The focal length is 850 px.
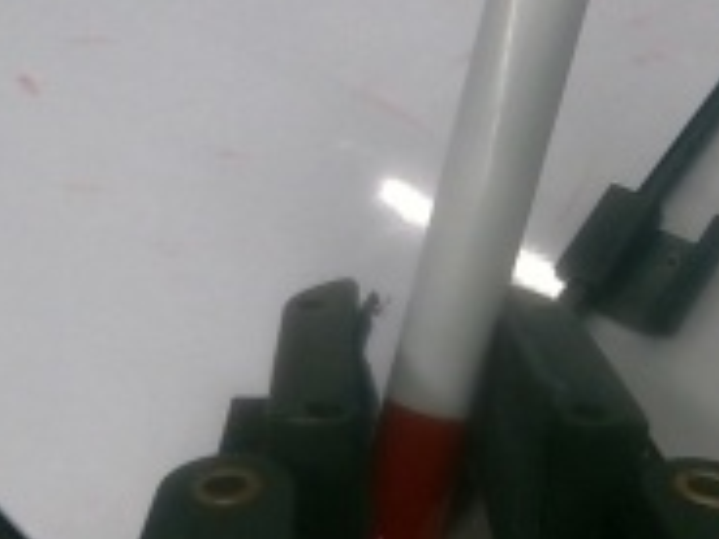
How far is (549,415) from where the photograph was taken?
0.240 feet

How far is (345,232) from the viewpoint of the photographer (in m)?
0.135

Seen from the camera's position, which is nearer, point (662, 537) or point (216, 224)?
point (662, 537)

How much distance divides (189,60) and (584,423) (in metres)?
0.118

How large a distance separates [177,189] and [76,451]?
4.8cm

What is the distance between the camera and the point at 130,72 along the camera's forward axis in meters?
0.166

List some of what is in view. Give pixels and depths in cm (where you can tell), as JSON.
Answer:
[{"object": "marker", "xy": [502, 158]}, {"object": "black clip", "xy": [646, 263], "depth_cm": 12.1}]

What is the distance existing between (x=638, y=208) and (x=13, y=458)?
101 mm

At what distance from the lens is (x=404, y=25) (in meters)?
0.154

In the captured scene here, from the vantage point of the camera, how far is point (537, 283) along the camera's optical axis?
123 millimetres

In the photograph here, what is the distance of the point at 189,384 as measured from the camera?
12.8cm

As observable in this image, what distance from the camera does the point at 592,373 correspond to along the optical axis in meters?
0.079

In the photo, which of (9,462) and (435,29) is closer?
(9,462)

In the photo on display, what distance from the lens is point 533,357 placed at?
8.2 centimetres

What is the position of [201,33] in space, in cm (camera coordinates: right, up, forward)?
(-3.0, 4.5, 16.6)

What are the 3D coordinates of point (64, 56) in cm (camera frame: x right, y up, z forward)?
(-5.9, 4.2, 17.3)

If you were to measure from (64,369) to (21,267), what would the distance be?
24 millimetres

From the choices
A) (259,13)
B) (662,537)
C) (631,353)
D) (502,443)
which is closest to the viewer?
(662,537)
